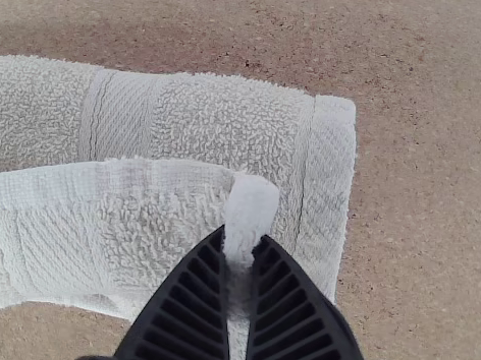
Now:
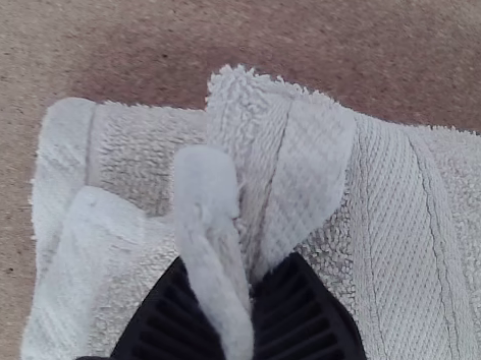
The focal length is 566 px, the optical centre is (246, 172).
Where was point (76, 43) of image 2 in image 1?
out of view
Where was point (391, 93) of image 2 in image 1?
out of view
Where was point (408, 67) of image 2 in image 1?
out of view
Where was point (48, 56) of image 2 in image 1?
out of view
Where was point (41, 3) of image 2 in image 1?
out of view
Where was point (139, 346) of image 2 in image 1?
on the gripper
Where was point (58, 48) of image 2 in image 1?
out of view
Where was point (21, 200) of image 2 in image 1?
out of view
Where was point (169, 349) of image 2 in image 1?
on the gripper
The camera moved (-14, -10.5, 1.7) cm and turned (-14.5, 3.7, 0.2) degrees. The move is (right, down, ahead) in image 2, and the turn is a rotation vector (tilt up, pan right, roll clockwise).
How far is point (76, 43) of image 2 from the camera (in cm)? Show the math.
In image 1: out of view, so can't triangulate
Depth by eye: about 16.7 cm
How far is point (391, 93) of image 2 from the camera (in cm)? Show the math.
In image 1: out of view, so can't triangulate
Depth by eye: about 18.0 cm
